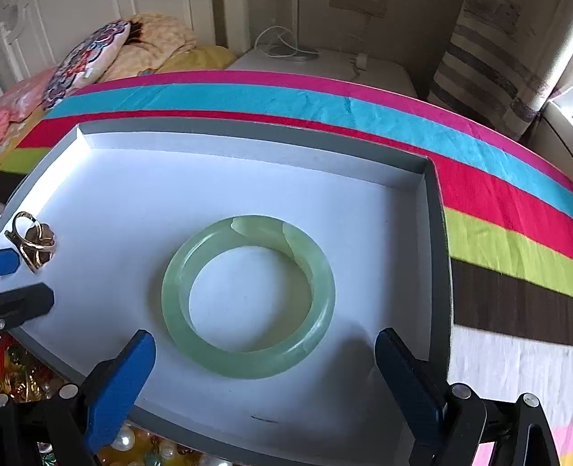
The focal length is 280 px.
depth from camera for pixel (x=42, y=192)
Use centimeters. Digits only.
=> 16.7
the depth at pixel (x=498, y=310), in centimeters? Digits only.
=> 13.2
Between pixel (x=155, y=183) and pixel (x=74, y=94), which is at greater depth?
=> pixel (x=74, y=94)
So how much further back is pixel (x=242, y=178) than pixel (x=393, y=452), then, in centimeters? Digits only.
=> 9.1
